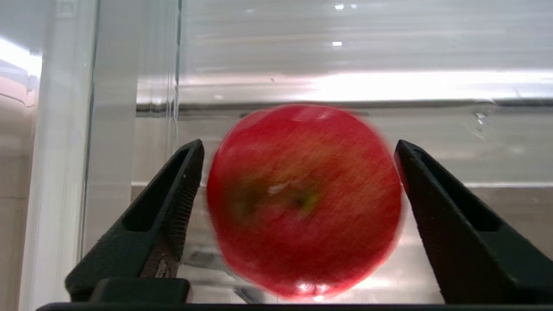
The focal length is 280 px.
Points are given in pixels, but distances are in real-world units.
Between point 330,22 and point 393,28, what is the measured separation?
0.04 metres

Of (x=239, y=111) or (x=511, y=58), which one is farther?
(x=239, y=111)

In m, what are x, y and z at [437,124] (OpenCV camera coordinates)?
(0.130, -0.026, 0.222)

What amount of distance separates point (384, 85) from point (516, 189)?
13.6 cm

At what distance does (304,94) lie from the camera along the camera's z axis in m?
0.21

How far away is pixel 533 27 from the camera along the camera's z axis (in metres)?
0.17

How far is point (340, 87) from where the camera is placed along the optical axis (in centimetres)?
20.0

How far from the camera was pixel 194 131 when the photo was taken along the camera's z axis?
9.13 inches

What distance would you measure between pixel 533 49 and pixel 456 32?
4.9 cm

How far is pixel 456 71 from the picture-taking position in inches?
6.98

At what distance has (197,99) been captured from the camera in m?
0.23

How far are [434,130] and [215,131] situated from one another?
178 mm

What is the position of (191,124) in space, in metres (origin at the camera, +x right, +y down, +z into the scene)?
(-0.072, -0.027, 0.234)

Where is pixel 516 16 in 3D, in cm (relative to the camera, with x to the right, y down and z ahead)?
(14.8, -8.6, 16.9)

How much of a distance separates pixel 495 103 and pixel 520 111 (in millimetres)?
21

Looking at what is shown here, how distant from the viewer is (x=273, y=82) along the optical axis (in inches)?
7.62

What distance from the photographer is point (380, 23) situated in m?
0.17

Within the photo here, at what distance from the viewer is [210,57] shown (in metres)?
0.18

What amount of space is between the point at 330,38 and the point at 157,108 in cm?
15.2
